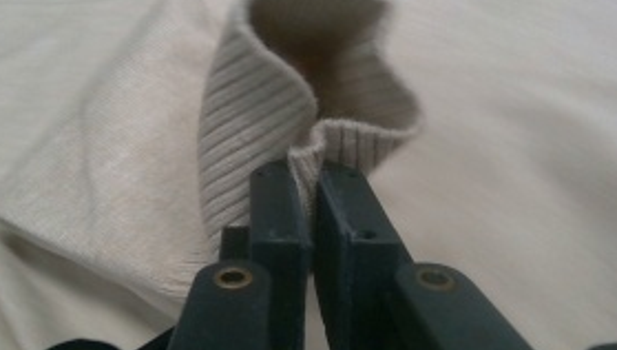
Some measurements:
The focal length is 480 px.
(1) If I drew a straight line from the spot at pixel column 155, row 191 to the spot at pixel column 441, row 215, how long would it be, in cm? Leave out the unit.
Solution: 9.9
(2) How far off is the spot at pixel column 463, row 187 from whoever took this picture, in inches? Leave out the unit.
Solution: 6.5
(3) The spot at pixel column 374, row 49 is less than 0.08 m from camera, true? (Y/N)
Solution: N
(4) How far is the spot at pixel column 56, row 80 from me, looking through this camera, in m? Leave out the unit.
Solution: 0.201
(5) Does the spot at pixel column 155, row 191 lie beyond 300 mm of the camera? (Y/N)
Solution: N
